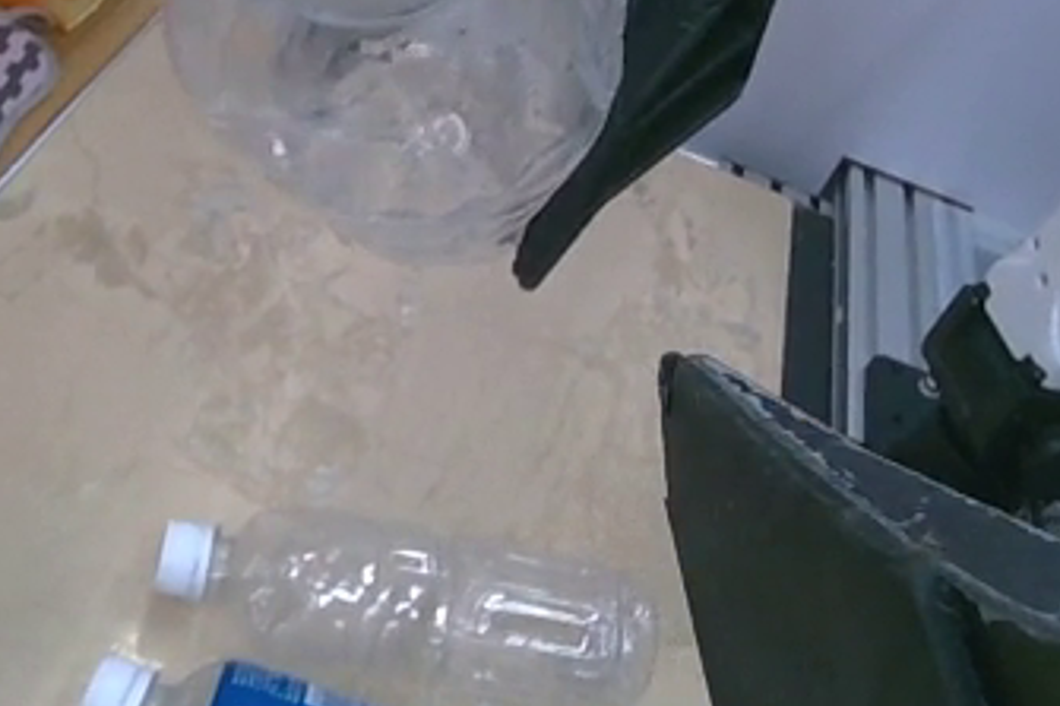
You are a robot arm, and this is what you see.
To fit around the bottle located at column 333, row 590, the fingers should spread 6.3 cm.
Measured along its longest side, the bottle located at column 333, row 590 is about 20.9 cm.
